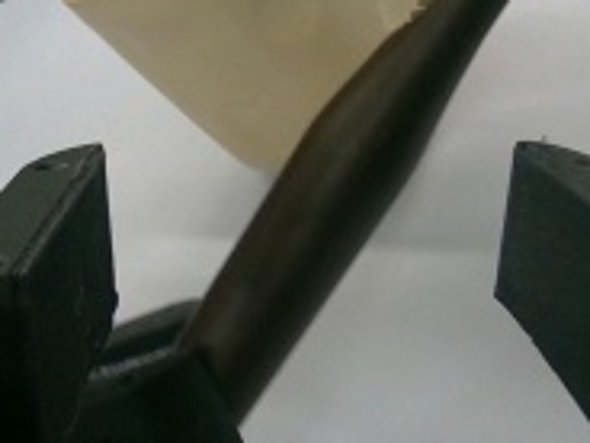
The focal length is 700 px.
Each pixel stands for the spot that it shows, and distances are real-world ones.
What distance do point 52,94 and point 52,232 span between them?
383 mm

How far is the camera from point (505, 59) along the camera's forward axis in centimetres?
25.1

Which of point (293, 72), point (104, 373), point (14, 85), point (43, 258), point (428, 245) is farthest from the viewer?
point (14, 85)

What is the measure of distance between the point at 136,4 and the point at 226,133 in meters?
0.065

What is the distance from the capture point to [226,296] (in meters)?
0.117

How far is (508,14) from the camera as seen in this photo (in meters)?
0.261

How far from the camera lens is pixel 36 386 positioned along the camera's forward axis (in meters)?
0.073

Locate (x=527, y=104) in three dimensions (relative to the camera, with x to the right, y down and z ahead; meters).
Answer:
(0.077, -0.039, 0.237)

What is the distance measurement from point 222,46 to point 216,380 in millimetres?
113

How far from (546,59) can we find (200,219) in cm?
14.9

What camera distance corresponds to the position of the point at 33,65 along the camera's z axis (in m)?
0.466

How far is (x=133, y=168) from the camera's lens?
34.4 centimetres

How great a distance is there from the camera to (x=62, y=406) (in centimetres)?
8.0

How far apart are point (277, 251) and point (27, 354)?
0.164ft

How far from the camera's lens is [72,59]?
17.27 inches

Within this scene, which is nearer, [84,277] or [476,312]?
[84,277]

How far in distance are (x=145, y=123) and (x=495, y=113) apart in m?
0.187

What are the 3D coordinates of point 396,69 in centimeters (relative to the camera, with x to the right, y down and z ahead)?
(1.6, -2.4, 11.1)

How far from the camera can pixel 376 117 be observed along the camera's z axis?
0.111m

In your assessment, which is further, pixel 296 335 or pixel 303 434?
pixel 303 434

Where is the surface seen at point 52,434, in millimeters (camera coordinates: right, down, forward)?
(-27, 24, 77)

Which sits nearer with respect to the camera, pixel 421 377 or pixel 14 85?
pixel 421 377

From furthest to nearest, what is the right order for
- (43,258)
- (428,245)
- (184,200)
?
(184,200) → (428,245) → (43,258)
